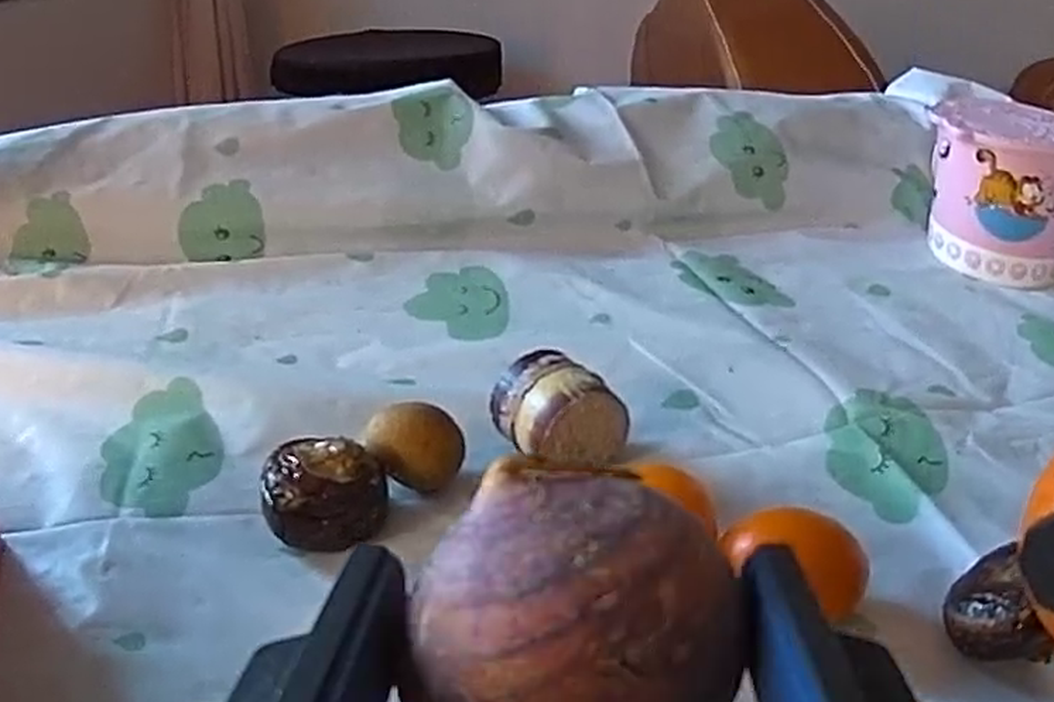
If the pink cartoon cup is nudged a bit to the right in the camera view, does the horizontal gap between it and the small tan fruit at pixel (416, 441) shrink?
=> no
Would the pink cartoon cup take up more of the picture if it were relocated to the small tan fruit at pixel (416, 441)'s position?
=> yes
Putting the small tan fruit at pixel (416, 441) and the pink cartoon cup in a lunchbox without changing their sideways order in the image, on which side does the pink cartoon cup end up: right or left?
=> right
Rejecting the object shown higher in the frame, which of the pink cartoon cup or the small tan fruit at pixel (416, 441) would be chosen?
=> the small tan fruit
